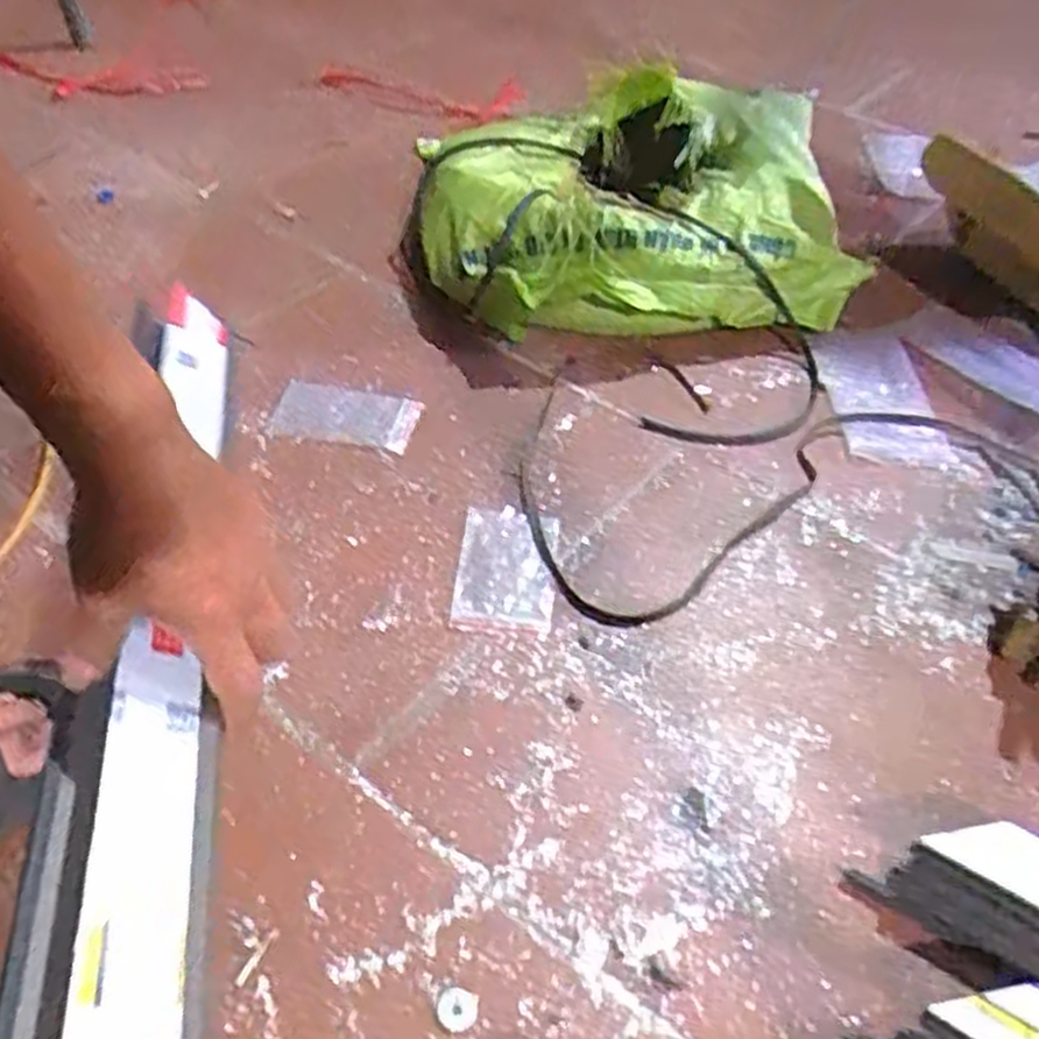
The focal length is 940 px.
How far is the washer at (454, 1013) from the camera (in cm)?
47.9
